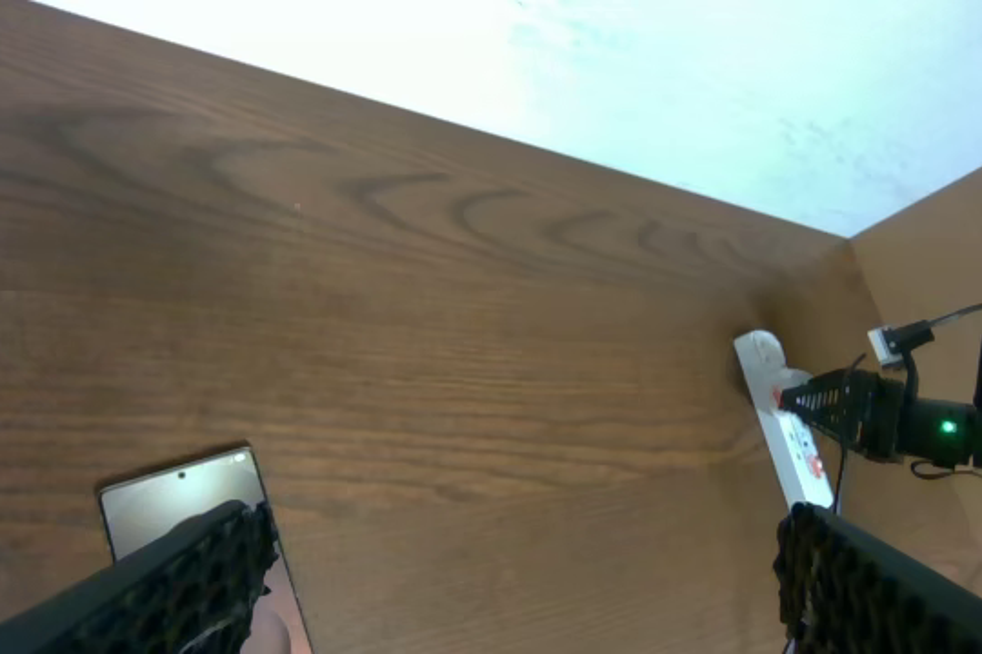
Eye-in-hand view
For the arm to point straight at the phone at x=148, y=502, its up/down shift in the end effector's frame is 14.7 cm down.
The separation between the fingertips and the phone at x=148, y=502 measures 29.9 cm.
